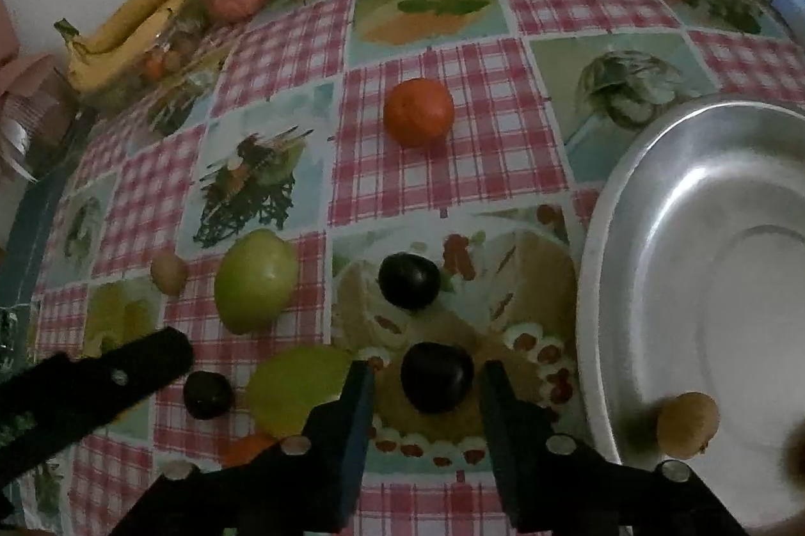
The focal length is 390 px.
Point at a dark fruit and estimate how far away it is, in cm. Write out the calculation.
Position in the image: (436, 373)
Edges: (437, 343), (437, 413)
Size in the image = 413 - 343 = 70 px
True size ≈ 2.7 cm
Depth = focal length · true size / size in the image = 390 · 2.7 / 70 = 15.0 cm
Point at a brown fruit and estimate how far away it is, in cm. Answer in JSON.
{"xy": [688, 419], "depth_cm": 10.9}
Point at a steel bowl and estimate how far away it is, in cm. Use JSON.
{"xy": [752, 268], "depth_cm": 13.7}
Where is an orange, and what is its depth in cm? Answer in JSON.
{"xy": [418, 107], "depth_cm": 17.9}
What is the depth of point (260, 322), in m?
0.174
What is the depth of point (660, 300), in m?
0.145
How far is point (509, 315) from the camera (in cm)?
16.2
